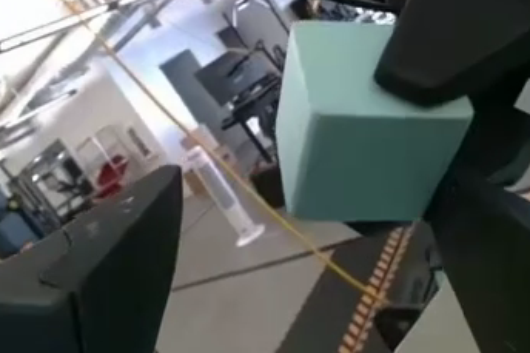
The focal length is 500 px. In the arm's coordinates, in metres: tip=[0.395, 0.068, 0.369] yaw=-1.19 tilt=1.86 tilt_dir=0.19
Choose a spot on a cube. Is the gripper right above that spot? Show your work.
Cube: at (358, 145)
Going straight down, the gripper lands at: (307, 191)
Gap right in the picture ≈ 0.014 m
Gap up in the picture ≈ -0.017 m (measured parallel to the ground, though from here the point appears above the landing spot)
Picture right, in the arm's axes = (cos(yaw), sin(yaw)) = (cos(-1.19), sin(-1.19)) = (0.372, -0.928)
Picture up, in the arm's axes = (-sin(yaw), cos(yaw)) = (0.928, 0.372)
Move = gap right × picture right + gap up × picture up = 0.014 × (0.372, -0.928) + (-0.017) × (0.928, 0.372) = (-0.011, -0.019) m
New position = tip + move = (0.395, 0.068) + (-0.011, -0.019) = (0.384, 0.049) m
Distance to move = √((-0.011)² + (-0.019)²) = 0.022 m
Lined up (within 0.02 m)? 0.022 ≥ 0.02, so no
